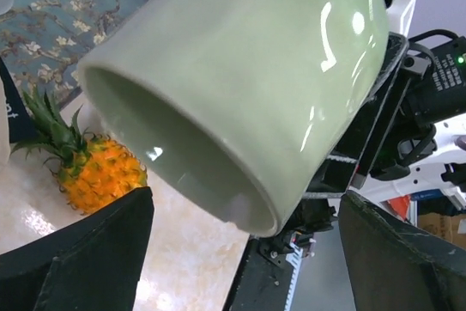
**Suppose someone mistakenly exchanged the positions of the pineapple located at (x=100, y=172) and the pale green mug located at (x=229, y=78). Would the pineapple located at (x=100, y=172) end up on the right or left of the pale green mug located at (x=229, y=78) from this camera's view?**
right

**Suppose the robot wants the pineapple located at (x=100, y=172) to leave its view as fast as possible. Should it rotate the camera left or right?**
right

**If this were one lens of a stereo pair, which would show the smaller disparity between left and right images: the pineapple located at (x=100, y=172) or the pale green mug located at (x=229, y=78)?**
the pineapple

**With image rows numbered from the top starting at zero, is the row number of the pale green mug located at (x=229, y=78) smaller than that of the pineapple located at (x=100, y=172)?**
yes

